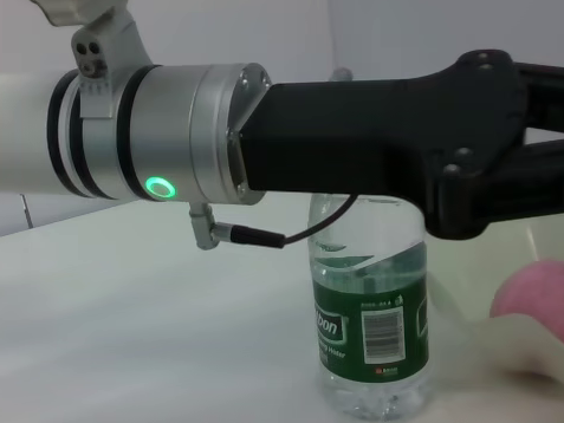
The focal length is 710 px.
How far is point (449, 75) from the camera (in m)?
0.273
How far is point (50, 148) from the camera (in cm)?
31.8
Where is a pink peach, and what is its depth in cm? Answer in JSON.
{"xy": [536, 311], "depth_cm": 38.4}
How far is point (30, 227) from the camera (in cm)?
79.6
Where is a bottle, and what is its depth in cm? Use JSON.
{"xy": [370, 313], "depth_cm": 36.8}
